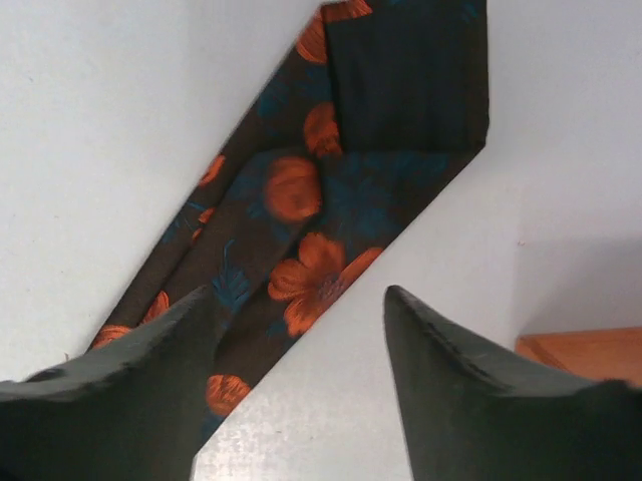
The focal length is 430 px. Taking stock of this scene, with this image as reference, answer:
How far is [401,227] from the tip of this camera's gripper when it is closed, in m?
0.052

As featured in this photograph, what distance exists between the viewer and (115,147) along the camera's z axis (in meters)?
0.163

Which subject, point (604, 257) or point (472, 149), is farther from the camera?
point (604, 257)

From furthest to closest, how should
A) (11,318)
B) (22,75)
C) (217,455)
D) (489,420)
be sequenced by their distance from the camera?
(217,455)
(11,318)
(22,75)
(489,420)

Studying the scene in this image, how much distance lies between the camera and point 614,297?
202mm

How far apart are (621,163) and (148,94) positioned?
0.193 m

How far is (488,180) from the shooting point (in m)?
0.181

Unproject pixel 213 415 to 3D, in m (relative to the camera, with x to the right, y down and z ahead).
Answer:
(-0.048, 0.078, 0.190)

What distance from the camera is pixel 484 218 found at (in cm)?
18.6

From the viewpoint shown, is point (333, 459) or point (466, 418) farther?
point (333, 459)

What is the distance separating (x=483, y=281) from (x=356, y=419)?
3.48 inches

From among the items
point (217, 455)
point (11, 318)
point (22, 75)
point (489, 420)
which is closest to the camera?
point (489, 420)

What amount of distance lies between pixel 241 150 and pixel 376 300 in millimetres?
86

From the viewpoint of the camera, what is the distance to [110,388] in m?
0.067

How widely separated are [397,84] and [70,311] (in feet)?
0.533

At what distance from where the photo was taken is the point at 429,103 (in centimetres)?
16.1

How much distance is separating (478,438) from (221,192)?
0.413ft

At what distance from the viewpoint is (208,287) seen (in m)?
0.173

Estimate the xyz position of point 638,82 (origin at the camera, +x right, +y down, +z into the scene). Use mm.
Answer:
(126, -63, 176)

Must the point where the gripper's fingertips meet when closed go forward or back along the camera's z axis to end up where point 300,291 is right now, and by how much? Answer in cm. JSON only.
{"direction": "forward", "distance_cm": 2.6}

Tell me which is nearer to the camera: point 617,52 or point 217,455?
point 617,52

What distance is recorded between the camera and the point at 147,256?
17.6 cm

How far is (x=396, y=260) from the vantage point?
0.614 ft

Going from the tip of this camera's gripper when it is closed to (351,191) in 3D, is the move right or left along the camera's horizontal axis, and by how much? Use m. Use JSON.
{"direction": "right", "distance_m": 0.019}

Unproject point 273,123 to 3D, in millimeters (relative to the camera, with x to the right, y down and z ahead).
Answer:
(-18, -43, 160)

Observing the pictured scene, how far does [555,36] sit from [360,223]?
0.103m

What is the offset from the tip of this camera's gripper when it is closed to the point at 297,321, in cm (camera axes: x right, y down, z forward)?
(-0.2, 1.5, 2.9)
